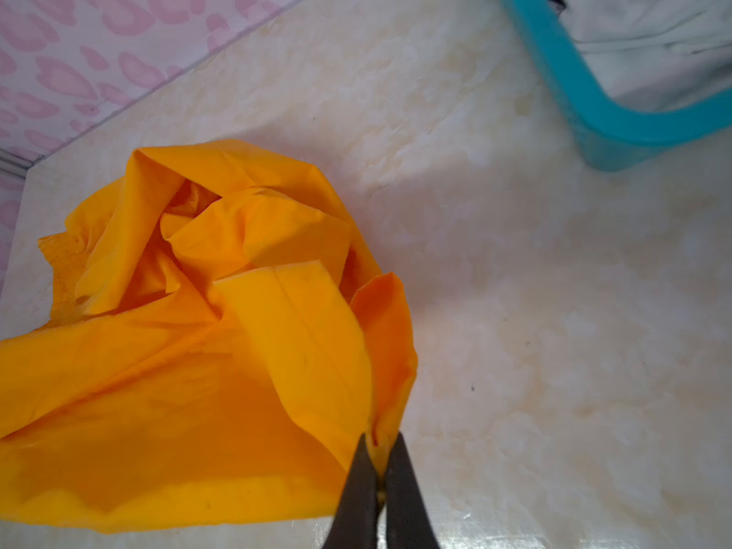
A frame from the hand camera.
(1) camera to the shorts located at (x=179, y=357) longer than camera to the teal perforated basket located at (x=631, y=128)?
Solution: yes
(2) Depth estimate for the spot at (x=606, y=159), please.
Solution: approximately 18.9 centimeters
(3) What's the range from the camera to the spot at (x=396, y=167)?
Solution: approximately 28.4 centimeters
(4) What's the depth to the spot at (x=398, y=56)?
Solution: approximately 30.9 centimeters
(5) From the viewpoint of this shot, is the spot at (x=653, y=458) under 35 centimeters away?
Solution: yes
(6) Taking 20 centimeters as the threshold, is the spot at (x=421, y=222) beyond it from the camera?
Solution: yes
